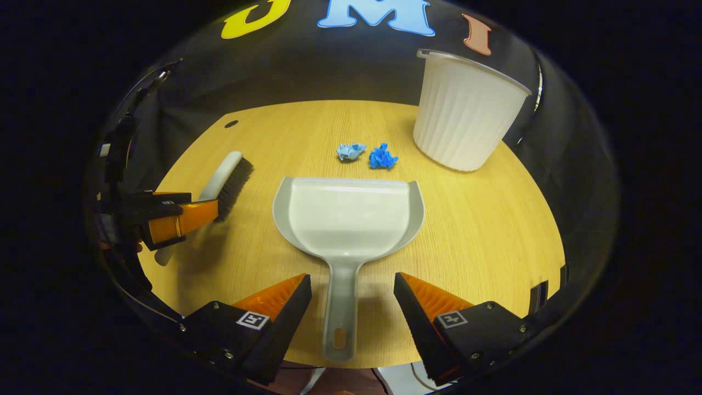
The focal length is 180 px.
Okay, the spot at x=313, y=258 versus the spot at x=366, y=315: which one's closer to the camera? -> the spot at x=366, y=315
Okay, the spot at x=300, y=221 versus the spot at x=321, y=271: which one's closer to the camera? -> the spot at x=321, y=271
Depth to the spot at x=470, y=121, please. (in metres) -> 0.182 m
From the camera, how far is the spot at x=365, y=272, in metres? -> 0.188 m
